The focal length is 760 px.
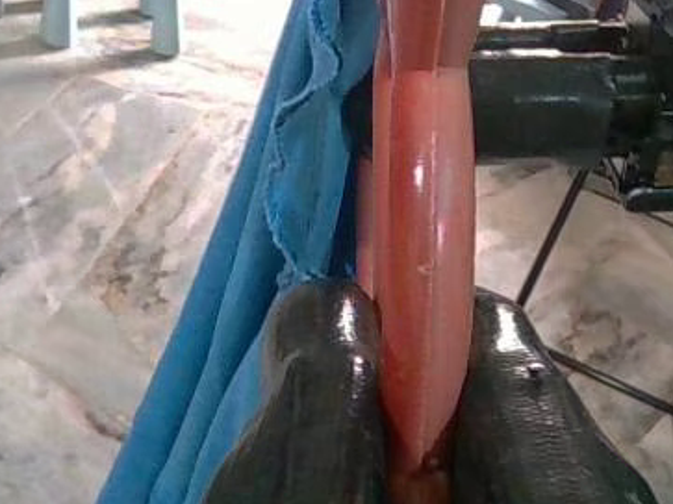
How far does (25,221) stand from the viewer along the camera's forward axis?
4.181 ft

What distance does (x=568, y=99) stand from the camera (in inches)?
6.58

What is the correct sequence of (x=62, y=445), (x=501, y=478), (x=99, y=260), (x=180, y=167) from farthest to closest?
1. (x=180, y=167)
2. (x=99, y=260)
3. (x=62, y=445)
4. (x=501, y=478)

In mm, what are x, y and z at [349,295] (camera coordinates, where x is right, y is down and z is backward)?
(1, 5, -81)

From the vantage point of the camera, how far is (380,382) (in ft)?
0.233

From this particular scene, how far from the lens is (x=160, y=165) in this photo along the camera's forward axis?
150.2cm

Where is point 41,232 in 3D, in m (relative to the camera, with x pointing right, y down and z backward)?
(-0.490, -0.032, -1.263)

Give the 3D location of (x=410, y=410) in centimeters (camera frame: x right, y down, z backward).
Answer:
(0.7, 1.5, -6.9)

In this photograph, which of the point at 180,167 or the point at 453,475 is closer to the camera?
the point at 453,475

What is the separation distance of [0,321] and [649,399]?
105.9 centimetres

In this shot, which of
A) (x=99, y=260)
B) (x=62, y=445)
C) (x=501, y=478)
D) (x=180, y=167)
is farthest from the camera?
(x=180, y=167)

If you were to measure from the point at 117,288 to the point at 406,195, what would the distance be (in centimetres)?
118.4

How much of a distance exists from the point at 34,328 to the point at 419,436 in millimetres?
1121

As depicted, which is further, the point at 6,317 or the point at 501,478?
the point at 6,317

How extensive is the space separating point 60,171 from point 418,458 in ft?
4.740

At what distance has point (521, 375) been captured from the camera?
2.74 inches

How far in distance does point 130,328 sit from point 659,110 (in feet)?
3.444

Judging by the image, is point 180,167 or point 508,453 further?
point 180,167

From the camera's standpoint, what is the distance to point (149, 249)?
1.292 metres

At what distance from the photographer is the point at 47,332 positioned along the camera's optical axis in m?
1.092

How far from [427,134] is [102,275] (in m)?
1.207

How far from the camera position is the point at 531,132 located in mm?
170

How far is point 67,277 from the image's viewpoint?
3.913ft
